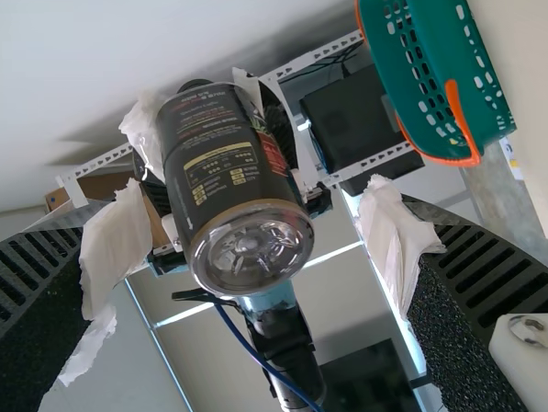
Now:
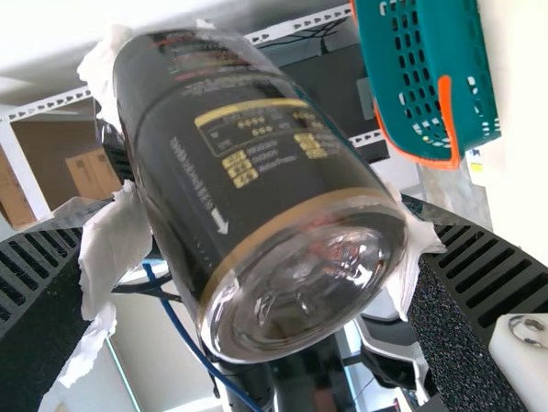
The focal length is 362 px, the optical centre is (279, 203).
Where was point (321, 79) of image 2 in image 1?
[347, 100]
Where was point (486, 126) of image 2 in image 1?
[500, 120]
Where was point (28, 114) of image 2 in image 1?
[90, 169]
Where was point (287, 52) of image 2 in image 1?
[313, 80]
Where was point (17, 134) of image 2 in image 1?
[83, 188]
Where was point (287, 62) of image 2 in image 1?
[314, 88]
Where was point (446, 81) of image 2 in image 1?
[452, 84]
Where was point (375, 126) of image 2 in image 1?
[403, 137]
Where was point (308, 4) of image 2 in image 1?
[327, 33]
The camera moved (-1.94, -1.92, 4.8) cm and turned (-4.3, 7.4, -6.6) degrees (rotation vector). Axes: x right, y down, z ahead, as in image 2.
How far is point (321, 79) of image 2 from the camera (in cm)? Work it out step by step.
In image 1: (347, 100)
Lens distortion: small
Without the rotation = (347, 100) rotated by (4.3, -7.4, 6.6) degrees = (314, 78)
Parallax in x = 314 - 321 = -7 px, too small to triangulate
Depth by eye ≈ 108.8 cm
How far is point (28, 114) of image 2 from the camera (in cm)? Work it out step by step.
In image 1: (90, 169)
Lens distortion: small
Without the rotation = (90, 169) rotated by (4.3, -7.4, 6.6) degrees = (30, 111)
Parallax in y = 111 - 114 = -3 px, too small to triangulate
Depth by eye ≈ 104.3 cm
